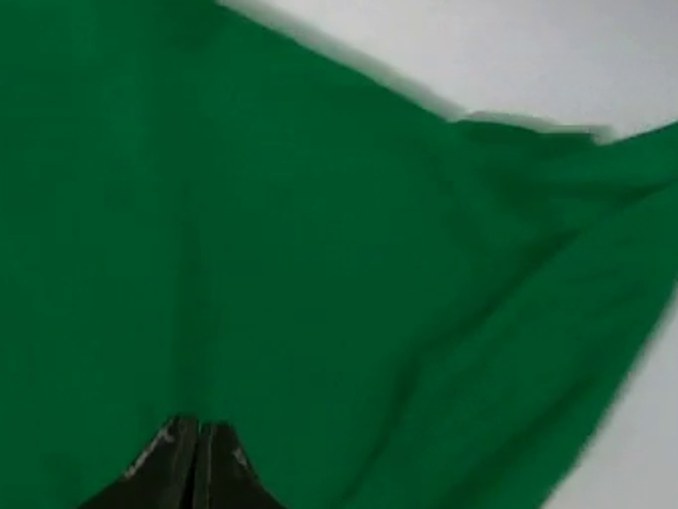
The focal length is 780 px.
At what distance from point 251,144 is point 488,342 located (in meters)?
0.160

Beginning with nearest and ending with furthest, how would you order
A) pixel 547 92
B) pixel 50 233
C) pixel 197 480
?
pixel 197 480 → pixel 50 233 → pixel 547 92

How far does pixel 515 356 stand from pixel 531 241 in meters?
0.061

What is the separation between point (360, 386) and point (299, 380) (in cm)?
3.2

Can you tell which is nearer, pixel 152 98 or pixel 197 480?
pixel 197 480

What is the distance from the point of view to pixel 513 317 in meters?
0.419

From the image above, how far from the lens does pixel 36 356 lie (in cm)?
37.8

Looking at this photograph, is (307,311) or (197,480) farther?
(307,311)

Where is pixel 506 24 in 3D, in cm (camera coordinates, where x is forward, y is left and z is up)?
(44.1, -8.6, 11.9)

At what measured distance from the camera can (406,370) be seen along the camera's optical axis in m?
0.406

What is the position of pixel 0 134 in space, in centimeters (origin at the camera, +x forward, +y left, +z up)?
(39.6, 17.6, 6.3)

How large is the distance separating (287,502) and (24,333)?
0.161 m

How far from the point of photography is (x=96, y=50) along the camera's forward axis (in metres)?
0.410

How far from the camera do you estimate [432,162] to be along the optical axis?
425 millimetres

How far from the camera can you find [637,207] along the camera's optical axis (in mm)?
440

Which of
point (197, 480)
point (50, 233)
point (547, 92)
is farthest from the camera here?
point (547, 92)

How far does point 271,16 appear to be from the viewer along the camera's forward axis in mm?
425

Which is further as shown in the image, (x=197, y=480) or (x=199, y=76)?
(x=199, y=76)

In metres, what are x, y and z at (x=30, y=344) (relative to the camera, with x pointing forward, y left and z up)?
(0.379, 0.157, -0.045)

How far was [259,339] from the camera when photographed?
1.315 feet

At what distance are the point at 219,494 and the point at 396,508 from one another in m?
0.312

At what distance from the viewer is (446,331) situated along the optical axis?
0.411 m

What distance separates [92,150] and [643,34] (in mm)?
296
